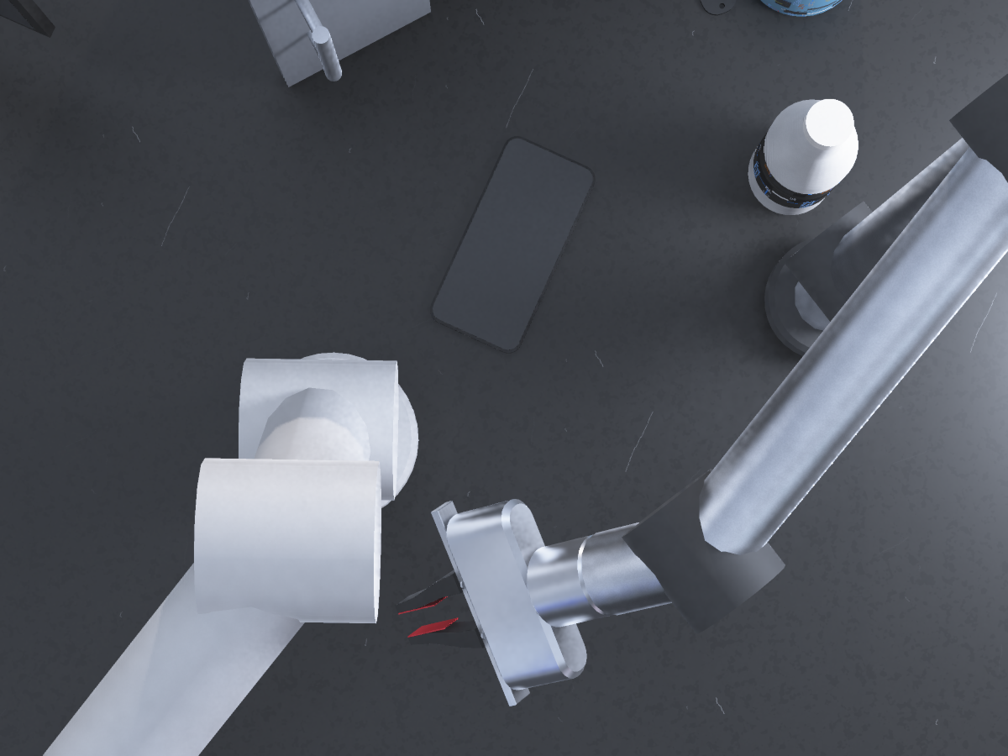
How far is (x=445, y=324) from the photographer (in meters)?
1.93

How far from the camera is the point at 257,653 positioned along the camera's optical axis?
1.52 meters

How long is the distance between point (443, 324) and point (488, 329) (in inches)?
1.28

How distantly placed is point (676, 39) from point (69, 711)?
0.64 metres

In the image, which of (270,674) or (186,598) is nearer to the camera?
(186,598)

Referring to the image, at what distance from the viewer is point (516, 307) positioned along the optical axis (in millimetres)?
1933

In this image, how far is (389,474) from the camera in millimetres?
1739

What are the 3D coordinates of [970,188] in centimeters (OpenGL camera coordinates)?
(24.3, 9.9, -142.7)

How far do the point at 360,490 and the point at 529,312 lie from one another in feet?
1.51

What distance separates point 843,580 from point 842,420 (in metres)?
0.45

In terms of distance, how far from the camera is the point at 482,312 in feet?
6.34

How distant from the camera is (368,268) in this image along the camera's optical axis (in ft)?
6.37

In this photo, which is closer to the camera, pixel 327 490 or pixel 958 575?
pixel 327 490

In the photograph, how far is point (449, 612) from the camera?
1.93 metres

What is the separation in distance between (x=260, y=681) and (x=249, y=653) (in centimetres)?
41.6

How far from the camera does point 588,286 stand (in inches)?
76.46

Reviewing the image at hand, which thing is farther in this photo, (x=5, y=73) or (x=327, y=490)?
(x=5, y=73)

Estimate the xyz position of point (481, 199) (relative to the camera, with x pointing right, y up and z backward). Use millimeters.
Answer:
(-16, 126, -1938)

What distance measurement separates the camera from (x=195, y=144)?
1.95 metres

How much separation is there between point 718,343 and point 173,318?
386mm

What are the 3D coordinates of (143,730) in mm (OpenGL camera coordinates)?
(-200, -195, -1521)
